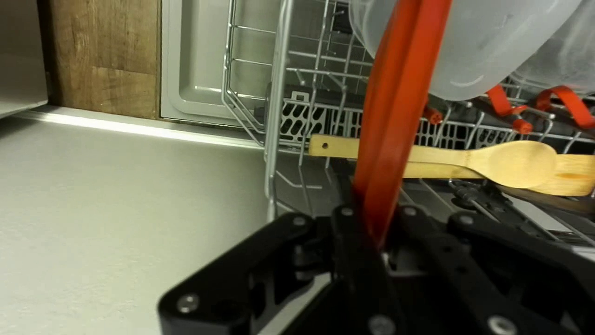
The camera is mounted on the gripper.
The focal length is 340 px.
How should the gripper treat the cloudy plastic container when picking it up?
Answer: Grip it gently by its rim or edge so the thin plastic doesn't flex or slip.
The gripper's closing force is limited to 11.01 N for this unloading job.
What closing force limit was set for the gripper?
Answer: 11.01 N
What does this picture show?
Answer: It shows a gripper holding something red-orange by a dishwasher rack with kitchenware in it.
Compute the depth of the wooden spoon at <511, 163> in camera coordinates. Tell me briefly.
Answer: The camera is 405mm from the wooden spoon at <511, 163>.
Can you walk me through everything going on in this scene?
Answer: A black gripper holds a long red-orange item in front of an open dishwasher rack. The wire rack holds cloudy plastic containers, wooden utensils and some thin red-orange pieces. A pale floor and a strip of wood-look cabinetry fill the left side.
